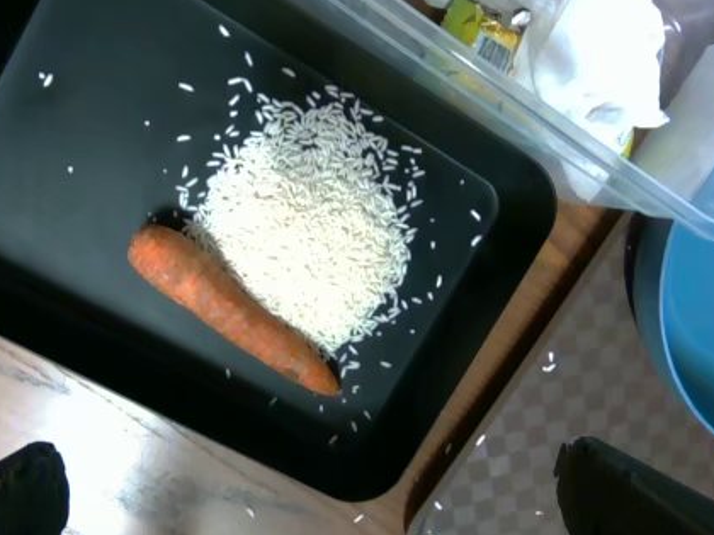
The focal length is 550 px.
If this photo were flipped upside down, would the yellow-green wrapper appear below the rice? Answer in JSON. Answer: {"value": "yes"}
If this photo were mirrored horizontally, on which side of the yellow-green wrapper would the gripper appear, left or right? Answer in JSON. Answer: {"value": "right"}
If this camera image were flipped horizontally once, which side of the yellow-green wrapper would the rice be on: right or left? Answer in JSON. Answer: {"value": "right"}
